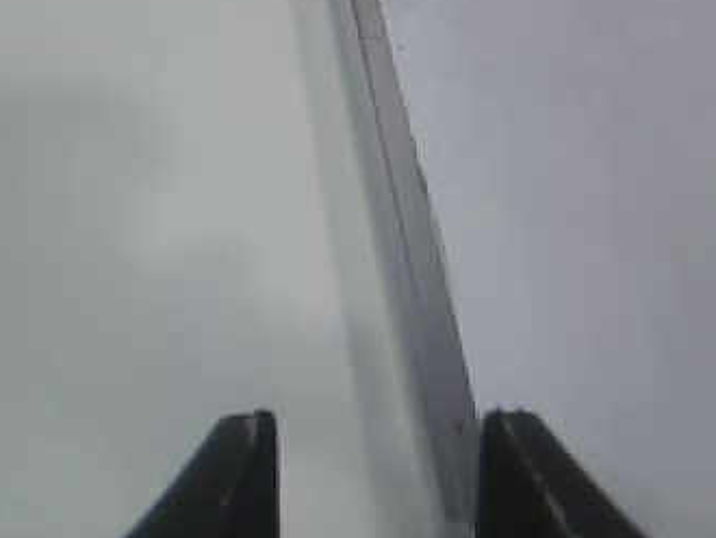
**Question:** Could you estimate how far the spot at pixel column 50, row 380 is from the camera?
**Answer:** Estimated at 33.8 cm.

**Question:** What's the length of the vector from the spot at pixel column 547, row 402 to the spot at pixel column 192, row 319?
**Answer:** ~11.6 cm

**Question:** between the spot at pixel column 181, row 70 and the spot at pixel column 547, row 402 which is further from camera
**Answer:** That's the spot at pixel column 181, row 70.

**Question:** In three-dimensional space, how far apart are the spot at pixel column 589, row 198 and the spot at pixel column 1, row 500?
**Answer:** My estimate is 21.0 cm.

